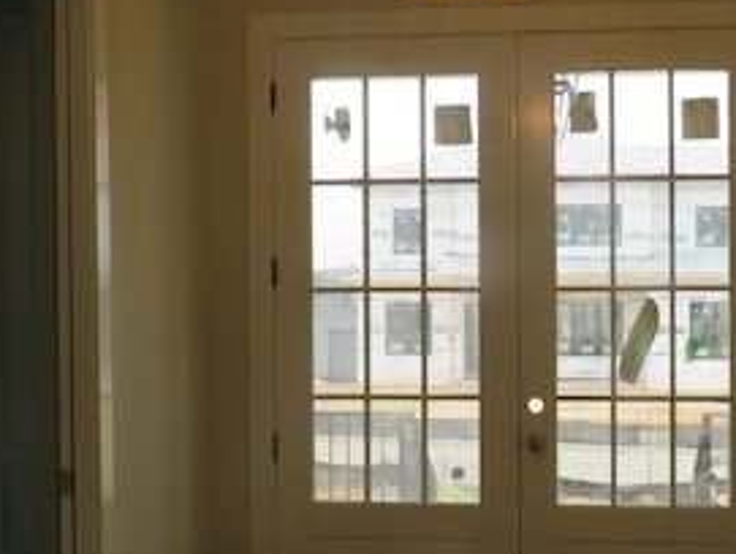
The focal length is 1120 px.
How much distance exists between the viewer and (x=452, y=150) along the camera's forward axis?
395 cm

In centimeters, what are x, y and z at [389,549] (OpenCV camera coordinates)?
(8, 97, 396)

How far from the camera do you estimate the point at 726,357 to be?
3.73 meters

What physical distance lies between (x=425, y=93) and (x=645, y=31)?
795mm

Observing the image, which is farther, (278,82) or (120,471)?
(278,82)

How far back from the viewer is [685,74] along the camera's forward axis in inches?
149

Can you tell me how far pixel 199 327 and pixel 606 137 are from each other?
5.16 ft

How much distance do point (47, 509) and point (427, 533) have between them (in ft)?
4.39

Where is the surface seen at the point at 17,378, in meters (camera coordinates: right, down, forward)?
(-1.54, 0.46, 5.19)

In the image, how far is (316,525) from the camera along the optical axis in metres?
4.02

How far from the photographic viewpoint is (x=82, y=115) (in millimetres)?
3203

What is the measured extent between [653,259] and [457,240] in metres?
0.69

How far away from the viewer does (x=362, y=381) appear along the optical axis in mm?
3998

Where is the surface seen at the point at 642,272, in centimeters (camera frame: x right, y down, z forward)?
(95, -1, 379)

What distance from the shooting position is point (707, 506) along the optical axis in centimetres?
373

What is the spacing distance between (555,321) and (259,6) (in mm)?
1543

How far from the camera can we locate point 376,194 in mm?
3997

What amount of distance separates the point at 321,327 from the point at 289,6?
3.76 feet

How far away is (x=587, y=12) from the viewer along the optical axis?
3.83 meters

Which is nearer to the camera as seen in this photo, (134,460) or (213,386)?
(134,460)
